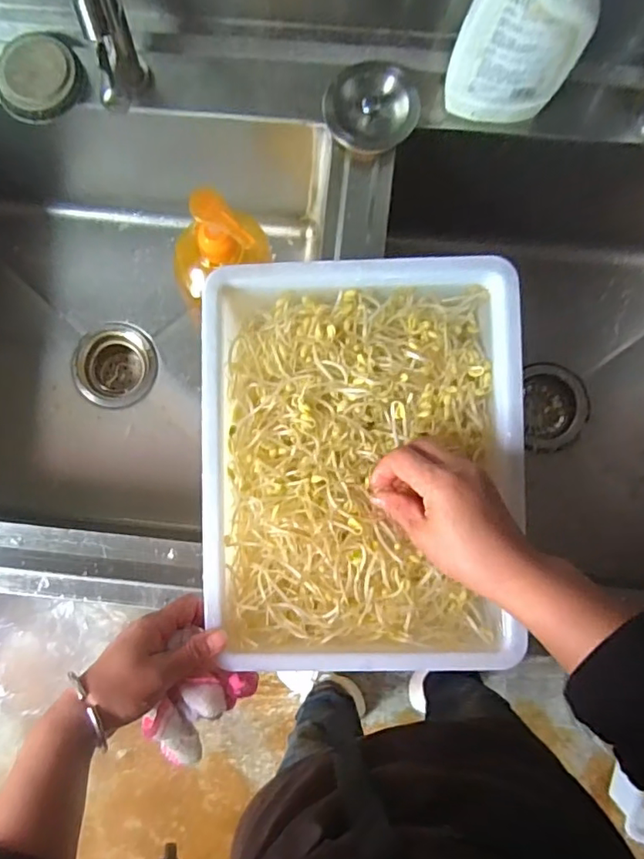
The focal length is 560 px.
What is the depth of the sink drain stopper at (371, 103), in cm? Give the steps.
Endpoints: (322, 108), (420, 108)
True span ≈ 9.1 cm
Apparent span = 420 − 322 = 98 px
Depth = focal length × true span ÷ apparent span = 560 × 9.1 ÷ 98 = 52.0 cm
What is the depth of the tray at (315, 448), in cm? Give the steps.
Endpoints: (366, 259), (366, 672)
True span ≈ 32.3 cm
Apparent span = 672 − 259 = 413 px
Depth = focal length × true span ÷ apparent span = 560 × 32.3 ÷ 413 = 43.8 cm
